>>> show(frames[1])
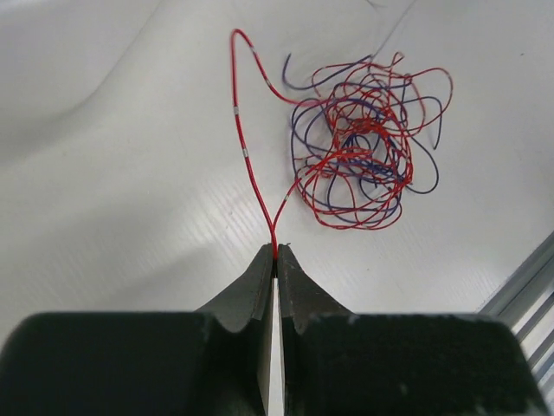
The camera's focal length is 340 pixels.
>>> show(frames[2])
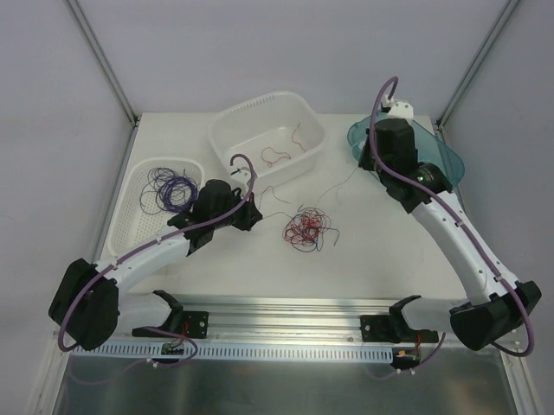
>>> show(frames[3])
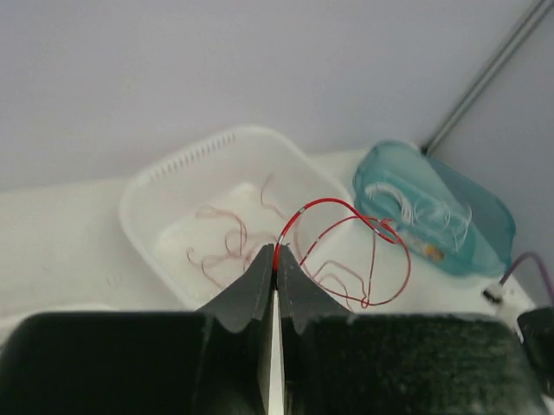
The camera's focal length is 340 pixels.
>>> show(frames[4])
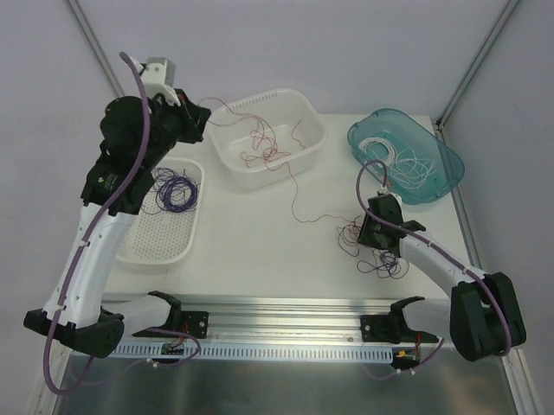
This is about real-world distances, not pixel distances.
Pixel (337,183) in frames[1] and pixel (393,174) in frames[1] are 5.7 centimeters apart.
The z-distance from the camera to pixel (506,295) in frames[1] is 34.2 centimeters.
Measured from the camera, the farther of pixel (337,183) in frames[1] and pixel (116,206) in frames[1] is pixel (337,183) in frames[1].
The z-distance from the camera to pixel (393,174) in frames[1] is 30.5 centimeters.
